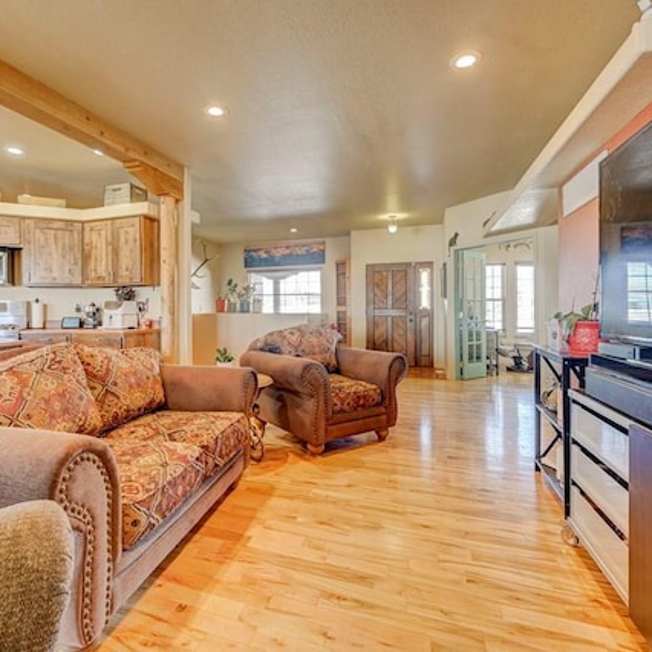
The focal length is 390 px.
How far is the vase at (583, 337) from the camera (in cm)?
201.6
